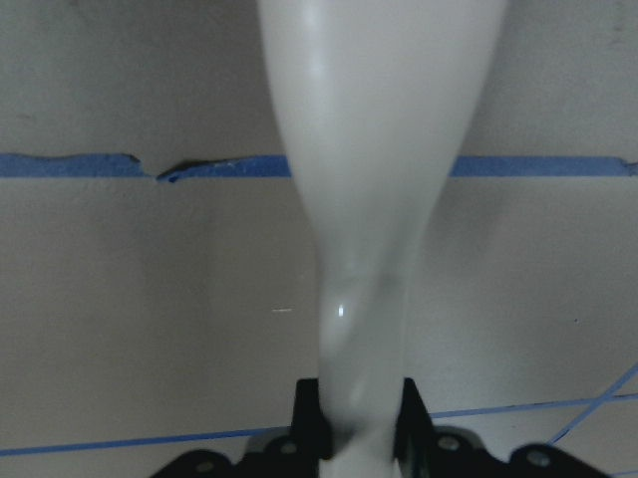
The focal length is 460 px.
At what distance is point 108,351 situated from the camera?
23.9 centimetres

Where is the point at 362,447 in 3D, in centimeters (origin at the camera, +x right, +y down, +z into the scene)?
(1.1, 6.1, 13.3)

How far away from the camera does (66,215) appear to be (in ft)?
0.567

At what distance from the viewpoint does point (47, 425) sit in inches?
11.44

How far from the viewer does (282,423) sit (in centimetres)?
33.3

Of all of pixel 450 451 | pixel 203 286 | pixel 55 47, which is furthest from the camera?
pixel 203 286

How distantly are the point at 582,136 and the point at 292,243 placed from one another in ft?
0.403

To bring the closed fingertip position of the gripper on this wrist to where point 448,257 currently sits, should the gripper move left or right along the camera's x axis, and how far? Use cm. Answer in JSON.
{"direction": "right", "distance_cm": 4.8}

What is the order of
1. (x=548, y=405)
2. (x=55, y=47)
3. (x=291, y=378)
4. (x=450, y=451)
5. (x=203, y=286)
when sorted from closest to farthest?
1. (x=450, y=451)
2. (x=55, y=47)
3. (x=203, y=286)
4. (x=291, y=378)
5. (x=548, y=405)

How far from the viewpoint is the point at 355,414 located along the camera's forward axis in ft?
0.425

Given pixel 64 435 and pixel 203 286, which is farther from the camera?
pixel 64 435

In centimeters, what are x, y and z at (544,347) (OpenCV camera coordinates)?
(14.3, 7.2, 30.0)

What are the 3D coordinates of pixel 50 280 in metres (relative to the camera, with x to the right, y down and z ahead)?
(-0.118, 0.019, 0.197)

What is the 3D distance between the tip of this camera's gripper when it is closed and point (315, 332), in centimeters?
9.4

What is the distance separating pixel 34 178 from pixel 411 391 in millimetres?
146

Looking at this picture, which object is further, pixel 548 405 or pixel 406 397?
pixel 548 405

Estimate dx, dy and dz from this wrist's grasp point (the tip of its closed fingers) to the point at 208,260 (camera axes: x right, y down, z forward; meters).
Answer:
(-0.061, -0.049, 0.041)

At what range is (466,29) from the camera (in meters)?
0.125

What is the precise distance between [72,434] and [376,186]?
0.289 m

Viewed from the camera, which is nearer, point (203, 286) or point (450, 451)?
point (450, 451)

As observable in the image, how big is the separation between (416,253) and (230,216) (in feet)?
0.277

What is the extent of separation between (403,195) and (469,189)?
0.064m

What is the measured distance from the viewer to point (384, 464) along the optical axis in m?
0.139

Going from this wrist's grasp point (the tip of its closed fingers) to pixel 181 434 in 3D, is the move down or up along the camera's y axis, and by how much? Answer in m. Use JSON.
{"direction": "down", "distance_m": 0.080}

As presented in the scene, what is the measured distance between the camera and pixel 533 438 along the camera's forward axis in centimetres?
43.1

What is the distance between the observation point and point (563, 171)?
0.621 ft

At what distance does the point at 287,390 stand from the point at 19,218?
0.189 meters
